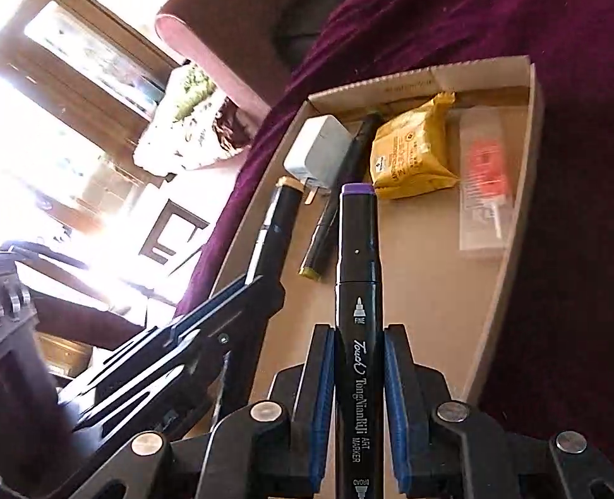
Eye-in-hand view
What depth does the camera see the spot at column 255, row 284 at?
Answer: about 16.8 centimeters
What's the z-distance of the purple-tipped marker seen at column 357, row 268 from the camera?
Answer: about 11.9 centimeters
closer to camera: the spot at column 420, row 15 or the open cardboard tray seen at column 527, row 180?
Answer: the open cardboard tray seen at column 527, row 180
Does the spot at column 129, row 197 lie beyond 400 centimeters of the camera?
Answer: no
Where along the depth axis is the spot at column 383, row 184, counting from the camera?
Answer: about 22.7 centimeters
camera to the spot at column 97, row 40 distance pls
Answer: about 236.7 centimeters
